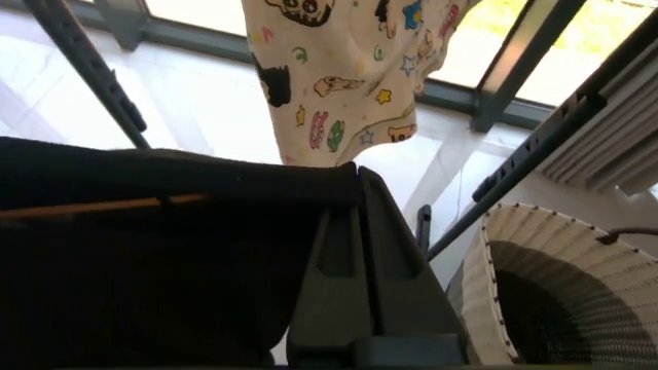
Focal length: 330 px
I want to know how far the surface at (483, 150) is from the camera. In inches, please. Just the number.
51.2
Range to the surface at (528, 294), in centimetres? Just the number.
86.5
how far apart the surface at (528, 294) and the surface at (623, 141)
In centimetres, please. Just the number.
63.3
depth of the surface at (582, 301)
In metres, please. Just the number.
0.793
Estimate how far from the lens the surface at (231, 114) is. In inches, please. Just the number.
49.7
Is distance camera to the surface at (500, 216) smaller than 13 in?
nope
